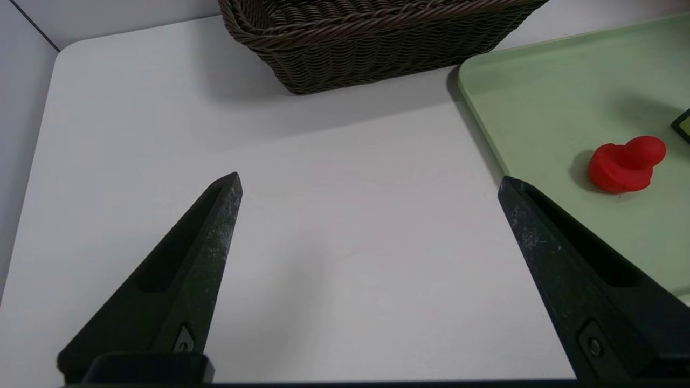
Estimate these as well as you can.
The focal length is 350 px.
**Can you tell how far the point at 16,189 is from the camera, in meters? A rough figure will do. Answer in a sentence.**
The camera sees the point at 16,189 at a depth of 0.32 m.

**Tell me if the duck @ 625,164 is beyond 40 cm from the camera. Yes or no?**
No.

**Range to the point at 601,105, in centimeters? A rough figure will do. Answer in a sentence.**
Seen from the camera, the point at 601,105 lies at a depth of 34 cm.

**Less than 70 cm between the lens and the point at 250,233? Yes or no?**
Yes.

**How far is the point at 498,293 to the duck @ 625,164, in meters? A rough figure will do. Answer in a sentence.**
As the crow flies, the point at 498,293 to the duck @ 625,164 is 0.15 m.

